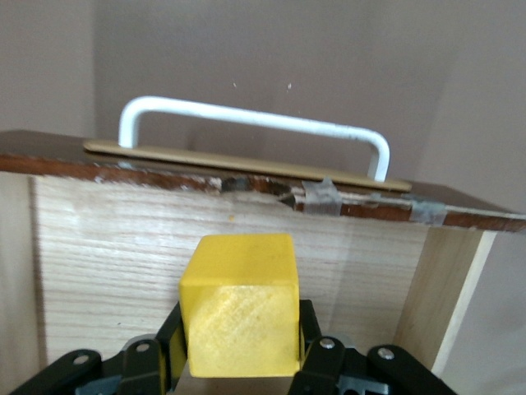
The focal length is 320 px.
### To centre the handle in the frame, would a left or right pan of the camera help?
Left.

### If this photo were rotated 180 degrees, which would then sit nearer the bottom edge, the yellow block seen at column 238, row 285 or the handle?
The handle.

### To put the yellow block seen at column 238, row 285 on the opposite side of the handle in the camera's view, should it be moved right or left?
Left.

